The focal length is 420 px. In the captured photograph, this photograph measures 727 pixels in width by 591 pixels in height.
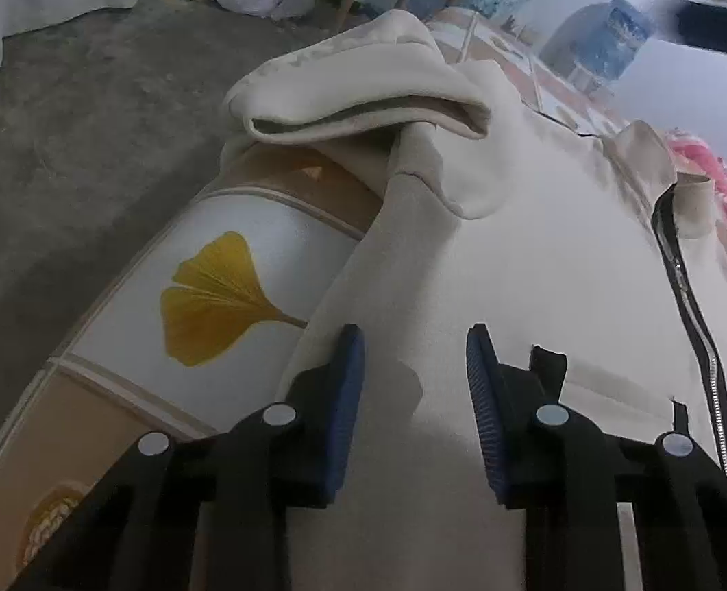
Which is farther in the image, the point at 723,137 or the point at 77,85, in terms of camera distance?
the point at 723,137

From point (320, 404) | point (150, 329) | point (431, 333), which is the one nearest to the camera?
point (320, 404)

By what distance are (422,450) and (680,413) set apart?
16.6 cm

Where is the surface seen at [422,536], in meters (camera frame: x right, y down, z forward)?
(0.014, 0.066, 0.100)

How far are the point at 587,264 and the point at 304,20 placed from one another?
5.154ft

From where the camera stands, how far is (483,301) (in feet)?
0.52

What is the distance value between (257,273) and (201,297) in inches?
0.83

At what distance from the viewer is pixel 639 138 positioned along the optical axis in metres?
0.31

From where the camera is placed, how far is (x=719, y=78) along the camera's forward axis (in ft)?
4.49

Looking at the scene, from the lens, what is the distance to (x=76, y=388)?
0.10 m

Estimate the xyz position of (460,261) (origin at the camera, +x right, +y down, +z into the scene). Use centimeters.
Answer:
(3.8, -1.3, 16.3)

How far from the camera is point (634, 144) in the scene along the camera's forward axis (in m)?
0.31

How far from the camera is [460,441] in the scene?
119 mm

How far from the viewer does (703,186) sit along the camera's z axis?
0.31 metres

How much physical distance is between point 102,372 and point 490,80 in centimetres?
27.9

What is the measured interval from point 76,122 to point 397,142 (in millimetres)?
878

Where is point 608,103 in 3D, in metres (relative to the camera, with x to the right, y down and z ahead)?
(1.161, -0.898, 1.613)

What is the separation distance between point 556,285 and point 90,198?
2.513 feet

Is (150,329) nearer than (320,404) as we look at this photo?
No

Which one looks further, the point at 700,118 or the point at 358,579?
the point at 700,118

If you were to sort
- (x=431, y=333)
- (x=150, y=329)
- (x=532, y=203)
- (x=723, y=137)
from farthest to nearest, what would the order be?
(x=723, y=137), (x=532, y=203), (x=431, y=333), (x=150, y=329)

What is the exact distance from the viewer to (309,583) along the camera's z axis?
87 mm

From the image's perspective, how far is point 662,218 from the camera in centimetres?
33.0
